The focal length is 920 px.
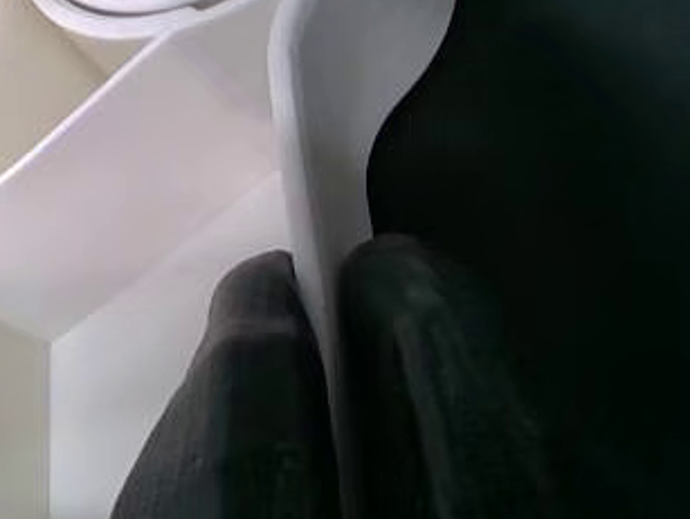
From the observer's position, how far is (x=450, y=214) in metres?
0.124

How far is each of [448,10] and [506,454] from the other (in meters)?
0.083

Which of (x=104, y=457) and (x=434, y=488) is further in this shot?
(x=104, y=457)

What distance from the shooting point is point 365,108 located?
122 millimetres

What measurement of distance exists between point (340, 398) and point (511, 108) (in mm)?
62

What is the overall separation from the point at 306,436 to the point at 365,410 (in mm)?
11

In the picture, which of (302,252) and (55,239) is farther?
(55,239)

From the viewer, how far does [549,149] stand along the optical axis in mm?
124

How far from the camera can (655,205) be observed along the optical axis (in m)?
0.118

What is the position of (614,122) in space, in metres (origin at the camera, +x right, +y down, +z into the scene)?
(0.035, -0.018, 0.123)

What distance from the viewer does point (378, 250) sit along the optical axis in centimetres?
8.0

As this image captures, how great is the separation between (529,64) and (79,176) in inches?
2.55

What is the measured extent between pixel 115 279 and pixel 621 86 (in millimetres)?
80

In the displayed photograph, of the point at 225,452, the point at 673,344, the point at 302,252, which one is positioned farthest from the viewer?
the point at 673,344

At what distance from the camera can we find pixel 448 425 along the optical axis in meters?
0.064

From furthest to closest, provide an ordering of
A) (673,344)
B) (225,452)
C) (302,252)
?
(673,344)
(302,252)
(225,452)

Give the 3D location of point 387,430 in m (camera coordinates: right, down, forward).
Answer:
(0.003, 0.013, 0.070)

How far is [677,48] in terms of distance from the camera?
0.404ft

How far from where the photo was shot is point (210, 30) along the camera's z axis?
0.344ft

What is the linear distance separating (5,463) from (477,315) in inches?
3.52

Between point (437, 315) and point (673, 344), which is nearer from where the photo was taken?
point (437, 315)

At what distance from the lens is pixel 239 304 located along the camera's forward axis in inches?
3.16

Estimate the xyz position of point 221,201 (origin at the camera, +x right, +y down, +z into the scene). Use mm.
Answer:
(-19, -9, 139)
